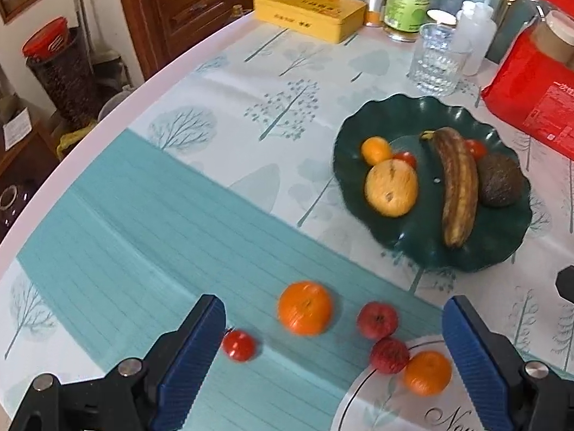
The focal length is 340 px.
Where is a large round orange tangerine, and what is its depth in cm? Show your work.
Location: (303, 308)
Edge pixels: (284, 290), (328, 327)
Span in pixels = √((328 - 284)² + (327 - 290)²) = 57 px
Physical span ≈ 4.7 cm
Distance from the camera = focal length · physical span / span in pixels = 340 · 4.7 / 57 = 28.0 cm
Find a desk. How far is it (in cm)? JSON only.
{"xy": [200, 191], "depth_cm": 34.1}
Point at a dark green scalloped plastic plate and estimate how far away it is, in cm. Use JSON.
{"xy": [512, 235], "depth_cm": 32.7}
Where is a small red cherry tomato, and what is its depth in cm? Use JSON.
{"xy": [239, 344], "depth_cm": 24.9}
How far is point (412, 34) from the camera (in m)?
0.52
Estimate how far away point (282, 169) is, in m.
0.36
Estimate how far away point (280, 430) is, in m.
0.23
